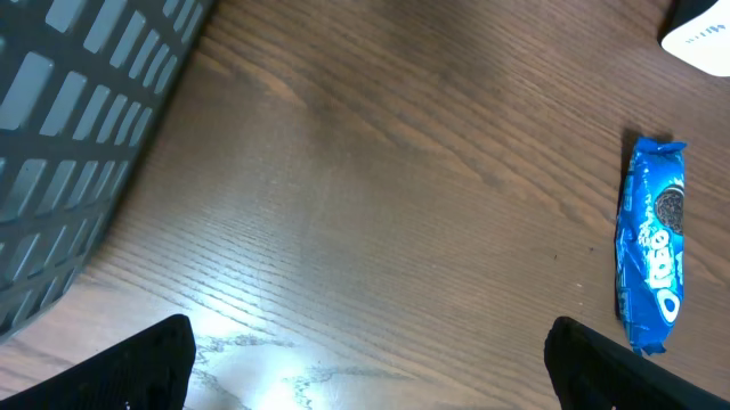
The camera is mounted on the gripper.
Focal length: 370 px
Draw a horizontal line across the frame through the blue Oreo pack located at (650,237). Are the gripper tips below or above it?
below

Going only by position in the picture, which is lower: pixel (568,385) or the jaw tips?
pixel (568,385)

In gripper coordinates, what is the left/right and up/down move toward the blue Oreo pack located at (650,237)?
right by 25.6 centimeters, down by 9.8 centimeters

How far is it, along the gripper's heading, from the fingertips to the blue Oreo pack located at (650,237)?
about 21.4 centimeters

